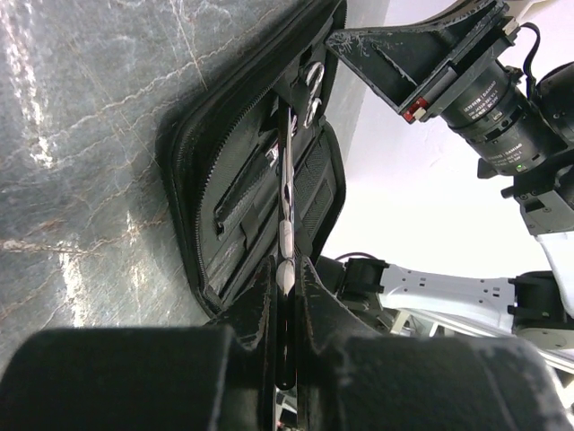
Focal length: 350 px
**Question:** please estimate depth for point x=513, y=70
Answer in cm.
**Answer:** The scene depth at point x=513, y=70 is 28.0 cm.

**Question:** Do you think point x=512, y=291 or point x=158, y=198 is closer to the camera?
**Answer:** From the camera's viewpoint, the closer of point x=512, y=291 and point x=158, y=198 is point x=158, y=198.

**Question:** Work out how far point x=90, y=189 is from the camera's viewpoint. Answer in cm.
**Answer:** From where the picture was taken, point x=90, y=189 is about 10.2 cm away.

**Question:** Please tell me whether point x=265, y=16 or point x=414, y=138 is farther from the camera.
**Answer:** In this photo, of point x=265, y=16 and point x=414, y=138, the more distant one is point x=414, y=138.

**Question:** For this image, determine the depth of point x=440, y=225. Answer in cm.
**Answer:** Point x=440, y=225 is at a depth of 86.9 cm.

**Question:** Point x=158, y=198 from point x=265, y=16, distance? Answer in cm.
**Answer:** The actual distance between point x=158, y=198 and point x=265, y=16 is close to 10.9 cm.

